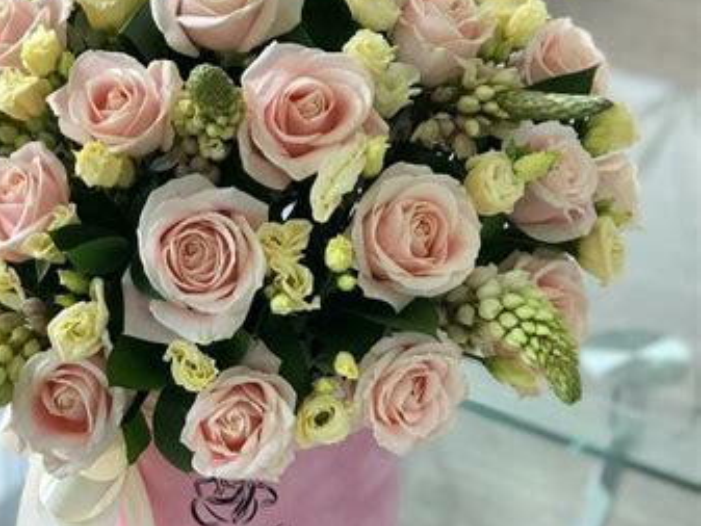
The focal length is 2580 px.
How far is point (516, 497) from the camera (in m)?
1.771
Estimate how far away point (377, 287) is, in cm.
119.2
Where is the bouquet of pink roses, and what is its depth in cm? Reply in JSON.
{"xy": [231, 159], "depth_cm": 120.6}
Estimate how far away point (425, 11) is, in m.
1.209
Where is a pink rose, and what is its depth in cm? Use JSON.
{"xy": [200, 256], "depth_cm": 116.8}
